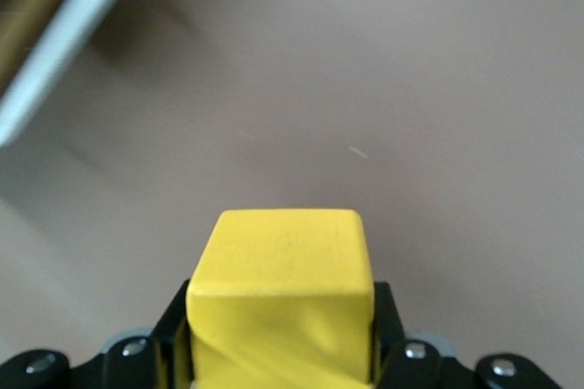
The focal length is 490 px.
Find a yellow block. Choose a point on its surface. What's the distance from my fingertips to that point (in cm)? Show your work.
Where the fingertips would meet: pixel (290, 308), depth ~ 16.4 cm
Yellow block: pixel (281, 289), depth ~ 12.7 cm
Forward = object depth - fingertip depth = 12.7 - 16.4 = -3.7 cm
Right of the fingertips ~ 0.0 cm
Down from the fingertips ~ -1.8 cm
Total distance = sqrt(forward**2 + right**2 + down**2) = sqrt((-3.7)**2 + 0.0**2 + (-1.8)**2) = 4.1 cm
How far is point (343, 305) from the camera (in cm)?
12.7
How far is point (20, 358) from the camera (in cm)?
10.8
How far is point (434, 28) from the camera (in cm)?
41.2
